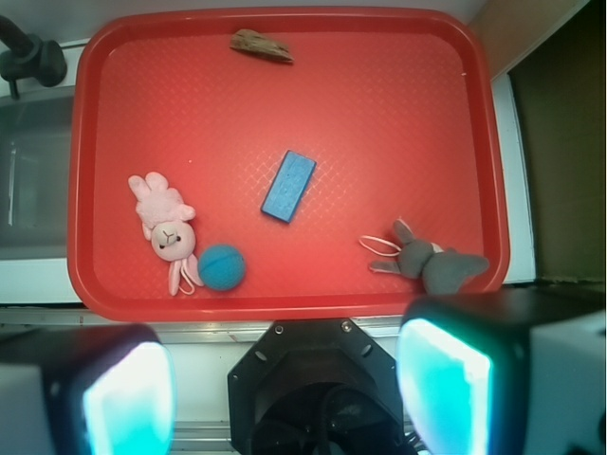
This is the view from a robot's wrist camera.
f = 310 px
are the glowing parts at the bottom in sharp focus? no, they're blurry and overexposed.
Find the distance between the ball near (223, 267) and the camera. (in centimeters) It's roughly 25.0 centimeters from the lens.
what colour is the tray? the tray is red.
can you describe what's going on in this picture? a tray is lying flat with a few small things spread out on it: two plush toys, a ball, a rectangular block and a piece of wood. parts of a gripper with glowing areas show along the bottom edge.
Checking: how far is the surface at (453, 18) from my camera right now in centimeters? 30.0 centimeters.
What's the camera's distance to the bunny near (167, 226) in centimeters? Around 25.8 centimeters.
